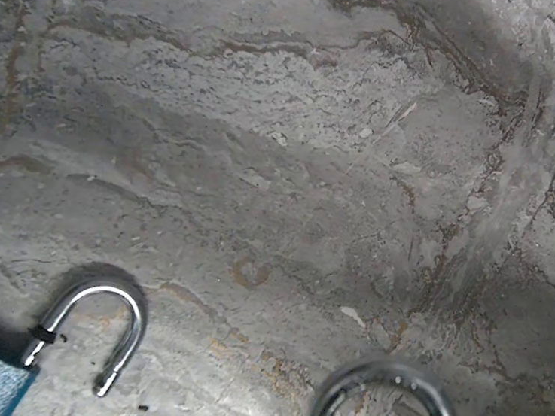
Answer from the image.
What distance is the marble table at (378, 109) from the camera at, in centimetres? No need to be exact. 23 cm
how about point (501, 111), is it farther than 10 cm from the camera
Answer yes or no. yes
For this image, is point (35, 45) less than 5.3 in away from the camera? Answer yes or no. no
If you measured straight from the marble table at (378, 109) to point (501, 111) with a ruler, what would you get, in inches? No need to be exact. 3 in
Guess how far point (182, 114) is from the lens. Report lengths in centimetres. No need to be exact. 21 cm
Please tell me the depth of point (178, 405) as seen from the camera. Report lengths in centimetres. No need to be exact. 21 cm
